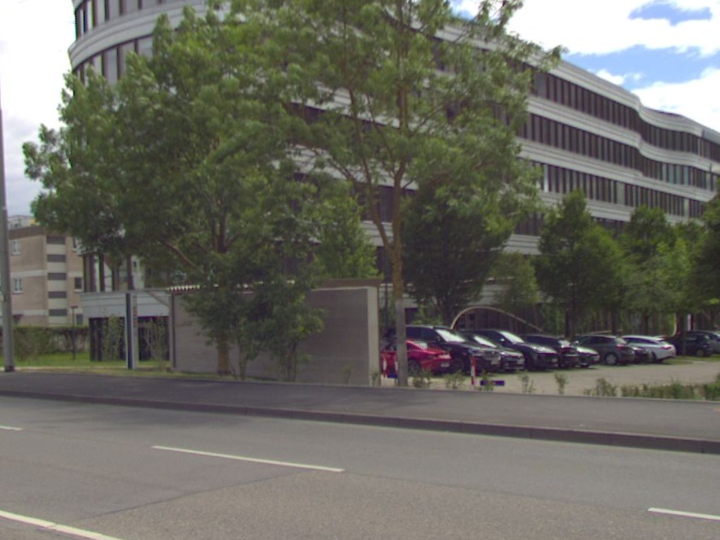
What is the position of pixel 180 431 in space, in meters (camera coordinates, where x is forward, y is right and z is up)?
(12.10, -2.61, -2.28)

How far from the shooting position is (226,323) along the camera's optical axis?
19654 millimetres

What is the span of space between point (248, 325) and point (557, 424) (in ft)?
33.4

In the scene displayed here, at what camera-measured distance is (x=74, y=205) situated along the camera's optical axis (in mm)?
19822

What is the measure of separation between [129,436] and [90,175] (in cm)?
1209

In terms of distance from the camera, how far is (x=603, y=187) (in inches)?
3028

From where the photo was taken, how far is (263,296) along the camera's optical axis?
19119mm

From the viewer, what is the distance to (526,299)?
152 feet

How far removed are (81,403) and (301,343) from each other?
5186mm

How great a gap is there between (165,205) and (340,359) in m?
5.77

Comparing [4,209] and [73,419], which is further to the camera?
[4,209]

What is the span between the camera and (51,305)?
62.2 meters

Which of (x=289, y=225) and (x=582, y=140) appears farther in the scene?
(x=582, y=140)

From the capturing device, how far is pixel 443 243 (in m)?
39.6

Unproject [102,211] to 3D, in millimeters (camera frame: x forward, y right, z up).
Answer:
(20269, -6279, 1395)

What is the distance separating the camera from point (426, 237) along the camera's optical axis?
130 feet

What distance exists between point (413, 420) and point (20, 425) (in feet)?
20.7

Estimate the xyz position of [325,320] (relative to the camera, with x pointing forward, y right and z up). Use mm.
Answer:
(21148, -880, -1242)

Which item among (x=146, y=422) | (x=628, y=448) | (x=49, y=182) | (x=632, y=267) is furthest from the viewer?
(x=632, y=267)

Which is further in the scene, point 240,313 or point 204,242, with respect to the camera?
point 204,242

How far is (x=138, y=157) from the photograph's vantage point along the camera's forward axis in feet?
62.6

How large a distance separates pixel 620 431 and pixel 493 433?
1.57 metres

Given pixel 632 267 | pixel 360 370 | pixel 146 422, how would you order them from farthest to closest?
pixel 632 267, pixel 360 370, pixel 146 422
